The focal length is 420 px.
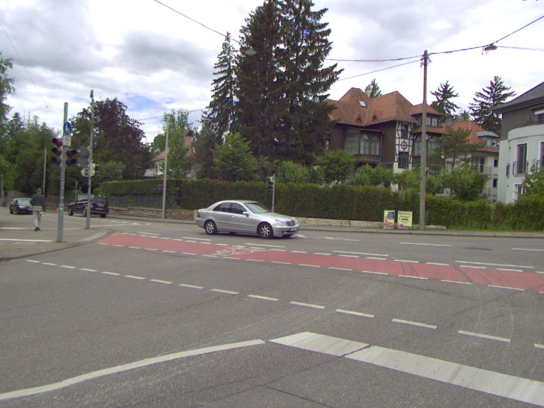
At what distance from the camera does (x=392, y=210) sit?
84.4 ft

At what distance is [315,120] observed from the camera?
44.8 metres

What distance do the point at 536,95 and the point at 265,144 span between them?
23.2 meters

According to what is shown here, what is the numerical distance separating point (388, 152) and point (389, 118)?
3922mm

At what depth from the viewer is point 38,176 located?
2226 inches

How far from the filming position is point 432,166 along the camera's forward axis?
46445 millimetres

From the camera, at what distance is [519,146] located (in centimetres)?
3518

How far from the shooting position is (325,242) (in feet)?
44.2

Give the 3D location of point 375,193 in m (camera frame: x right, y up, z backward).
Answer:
(6.51, 0.67, -27.30)

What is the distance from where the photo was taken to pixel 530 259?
1055cm

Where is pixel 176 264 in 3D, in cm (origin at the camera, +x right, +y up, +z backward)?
(-203, -122, -866)

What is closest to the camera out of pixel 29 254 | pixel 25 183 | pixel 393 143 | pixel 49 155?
pixel 29 254

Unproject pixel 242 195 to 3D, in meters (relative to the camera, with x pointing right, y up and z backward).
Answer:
(-2.29, 0.60, -31.16)

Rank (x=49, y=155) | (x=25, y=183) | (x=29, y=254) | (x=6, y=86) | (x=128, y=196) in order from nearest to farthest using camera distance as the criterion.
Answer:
(x=29, y=254), (x=49, y=155), (x=6, y=86), (x=128, y=196), (x=25, y=183)

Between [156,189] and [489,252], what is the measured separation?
28151 mm

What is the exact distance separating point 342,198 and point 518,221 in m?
9.85

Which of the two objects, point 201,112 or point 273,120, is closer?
point 273,120

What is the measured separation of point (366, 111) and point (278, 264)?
5278cm

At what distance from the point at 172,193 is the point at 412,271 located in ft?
91.2

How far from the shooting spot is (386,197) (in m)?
27.0

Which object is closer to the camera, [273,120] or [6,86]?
[6,86]

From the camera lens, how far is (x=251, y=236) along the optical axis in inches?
579

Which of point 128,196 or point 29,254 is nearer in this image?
point 29,254
